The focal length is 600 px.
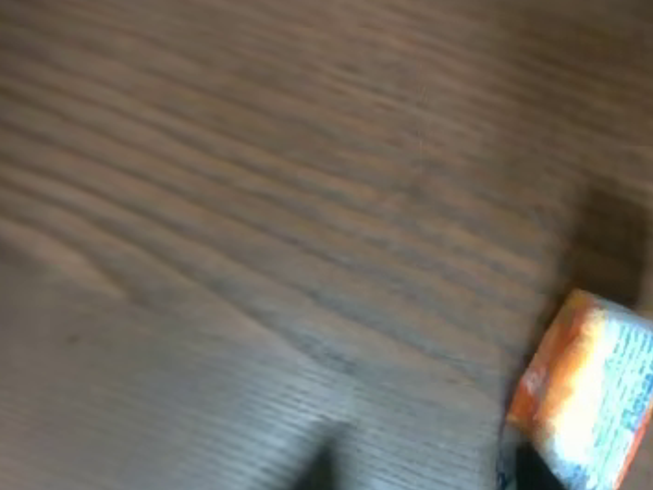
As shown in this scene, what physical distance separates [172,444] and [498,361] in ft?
0.421

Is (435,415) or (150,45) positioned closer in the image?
(435,415)

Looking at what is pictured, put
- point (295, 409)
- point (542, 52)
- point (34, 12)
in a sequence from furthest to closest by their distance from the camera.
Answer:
1. point (34, 12)
2. point (295, 409)
3. point (542, 52)

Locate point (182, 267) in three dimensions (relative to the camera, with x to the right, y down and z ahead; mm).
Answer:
(-53, 8, 239)

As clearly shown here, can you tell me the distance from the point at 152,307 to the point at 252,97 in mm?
89

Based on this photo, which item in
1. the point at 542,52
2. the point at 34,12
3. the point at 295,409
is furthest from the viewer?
the point at 34,12

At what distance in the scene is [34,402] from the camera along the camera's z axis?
25.4 cm

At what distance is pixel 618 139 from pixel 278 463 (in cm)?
17.4

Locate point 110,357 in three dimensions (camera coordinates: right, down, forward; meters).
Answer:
(-0.082, 0.044, 0.247)

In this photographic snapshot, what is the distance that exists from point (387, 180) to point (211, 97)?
74mm

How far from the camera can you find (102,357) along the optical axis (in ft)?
0.812

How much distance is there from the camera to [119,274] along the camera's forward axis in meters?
0.245

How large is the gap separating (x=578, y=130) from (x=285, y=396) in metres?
0.146

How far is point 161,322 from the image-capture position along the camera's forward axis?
0.793 ft

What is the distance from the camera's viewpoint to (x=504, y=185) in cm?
21.1

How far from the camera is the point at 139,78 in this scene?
9.54 inches

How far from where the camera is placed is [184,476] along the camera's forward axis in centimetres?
24.1

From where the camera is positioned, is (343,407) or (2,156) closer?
(343,407)

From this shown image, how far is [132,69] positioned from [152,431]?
0.457 ft

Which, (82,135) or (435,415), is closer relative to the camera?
(435,415)

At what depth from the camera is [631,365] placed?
0.149m

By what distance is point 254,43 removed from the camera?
0.761 ft

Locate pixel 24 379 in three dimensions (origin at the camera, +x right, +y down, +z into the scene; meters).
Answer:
(-0.116, 0.053, 0.255)
